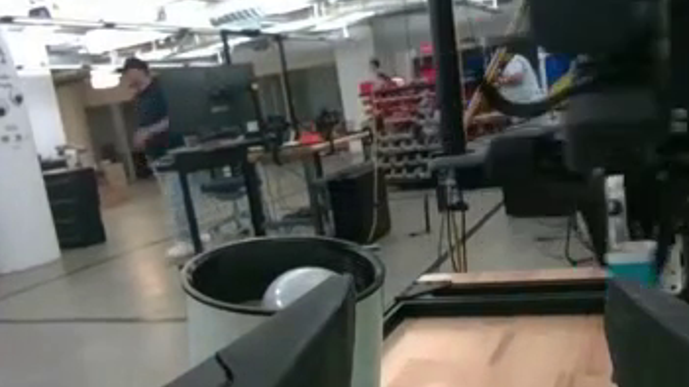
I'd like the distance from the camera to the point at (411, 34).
About 197.2 inches from the camera.
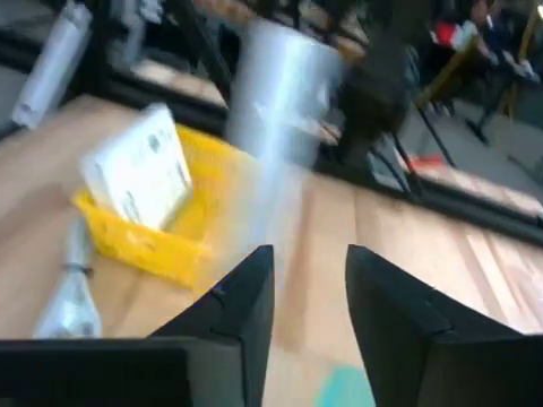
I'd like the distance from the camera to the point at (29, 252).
About 10.7 inches from the camera.
